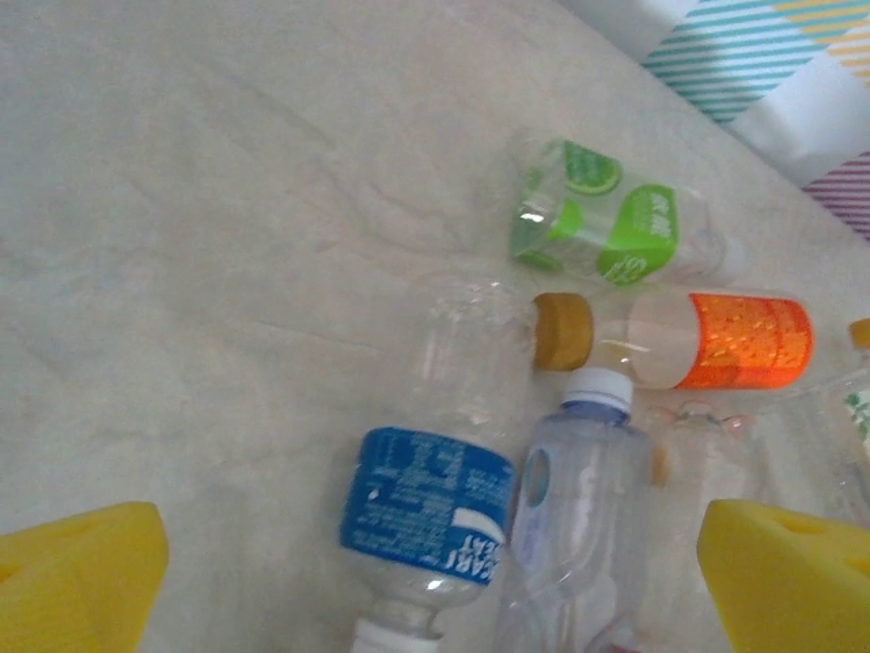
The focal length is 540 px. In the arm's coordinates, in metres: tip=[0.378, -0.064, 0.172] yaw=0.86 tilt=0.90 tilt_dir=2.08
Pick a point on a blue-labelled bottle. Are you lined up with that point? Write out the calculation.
Blue-labelled bottle: at (427, 509)
Going straight down, the gripper lands at: (289, 535)
Offset right in the picture ~ 0.037 m
Offset up in the picture ~ 0.008 m
Picture right, in the arm's axes = (cos(yaw), sin(yaw)) = (cos(0.86), sin(0.86)) = (0.652, 0.758)
Picture up, in the arm's axes = (-sin(yaw), cos(yaw)) = (-0.758, 0.652)
Move = offset right * picture right + offset up * picture up = 0.037 * (0.652, 0.758) + 0.008 * (-0.758, 0.652) = (0.018, 0.033) m
Target = tip + move = (0.378, -0.064) + (0.018, 0.033) = (0.396, -0.031) m
Distance to move = sqrt(0.018**2 + 0.033**2) = 0.038 m
Lined up (within 0.02 m)? 0.038 >= 0.02, so no
